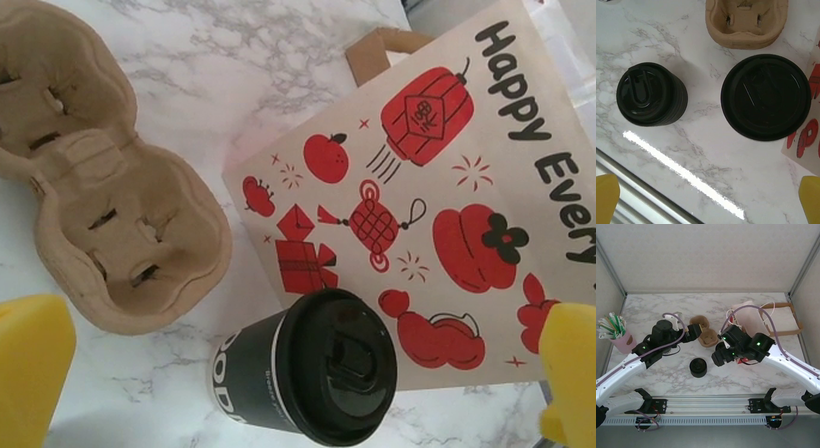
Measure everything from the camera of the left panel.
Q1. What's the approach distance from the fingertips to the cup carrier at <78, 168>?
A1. 16.6cm ahead.

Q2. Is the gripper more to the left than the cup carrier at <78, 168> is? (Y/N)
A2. N

